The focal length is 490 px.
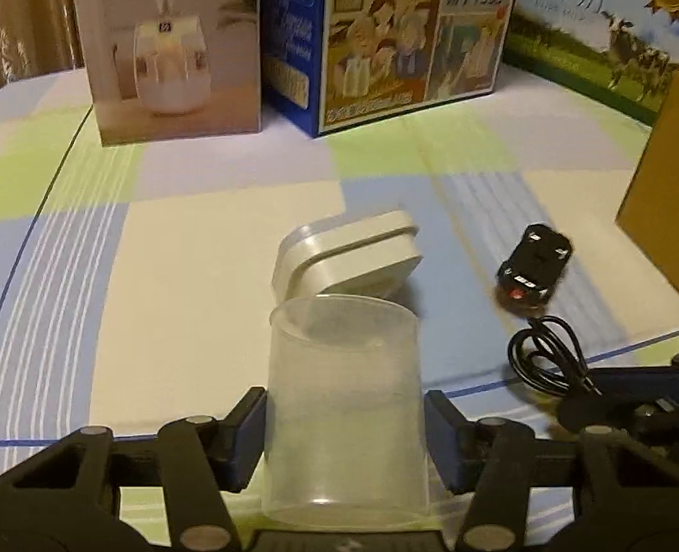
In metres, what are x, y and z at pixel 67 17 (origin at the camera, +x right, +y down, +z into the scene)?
(-0.746, -0.707, 1.042)

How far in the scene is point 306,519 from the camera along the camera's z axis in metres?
0.123

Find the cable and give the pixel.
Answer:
[547, 358]

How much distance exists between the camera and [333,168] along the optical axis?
34.2 cm

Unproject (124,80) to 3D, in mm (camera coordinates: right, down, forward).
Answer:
(-159, -145, 314)

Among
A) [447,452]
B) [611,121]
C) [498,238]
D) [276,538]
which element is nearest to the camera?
[276,538]

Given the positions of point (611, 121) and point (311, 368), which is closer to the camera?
point (311, 368)

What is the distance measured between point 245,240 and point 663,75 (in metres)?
0.473

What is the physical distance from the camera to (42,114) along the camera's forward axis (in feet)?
1.281

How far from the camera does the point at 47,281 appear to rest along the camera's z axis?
251 millimetres

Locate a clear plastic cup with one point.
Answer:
(344, 404)

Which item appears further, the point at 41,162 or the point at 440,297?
the point at 41,162

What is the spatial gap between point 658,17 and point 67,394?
0.601 meters

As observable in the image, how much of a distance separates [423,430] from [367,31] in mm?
296

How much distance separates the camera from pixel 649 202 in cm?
28.4

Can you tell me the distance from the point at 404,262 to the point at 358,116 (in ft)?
0.679

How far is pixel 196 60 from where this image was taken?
316 mm

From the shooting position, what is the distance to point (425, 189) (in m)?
0.330

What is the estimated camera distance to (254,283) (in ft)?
0.856
